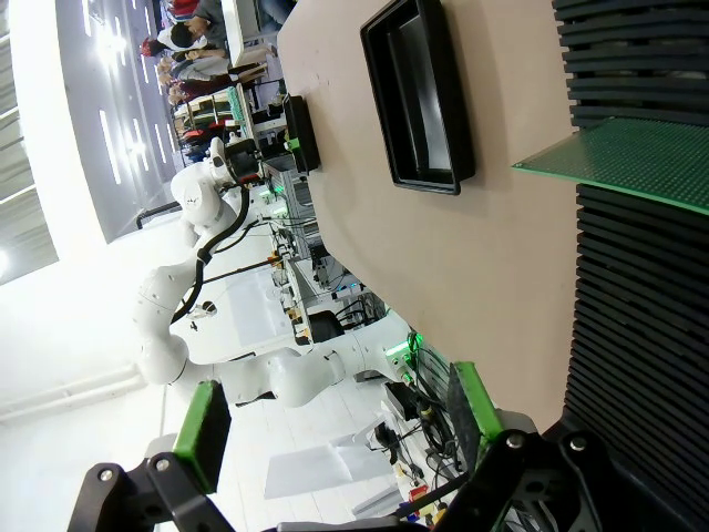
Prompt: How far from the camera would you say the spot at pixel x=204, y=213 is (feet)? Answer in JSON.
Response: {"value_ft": 3.0}

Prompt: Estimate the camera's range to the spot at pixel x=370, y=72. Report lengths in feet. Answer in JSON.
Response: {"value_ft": 1.3}

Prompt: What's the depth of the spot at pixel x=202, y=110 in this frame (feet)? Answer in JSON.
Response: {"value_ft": 11.1}

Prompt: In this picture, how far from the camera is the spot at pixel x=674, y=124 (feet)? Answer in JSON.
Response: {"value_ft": 0.5}

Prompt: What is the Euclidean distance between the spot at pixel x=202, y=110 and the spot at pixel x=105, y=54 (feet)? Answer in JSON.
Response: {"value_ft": 8.8}

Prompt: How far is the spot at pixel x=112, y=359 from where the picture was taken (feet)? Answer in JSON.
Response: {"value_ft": 13.0}

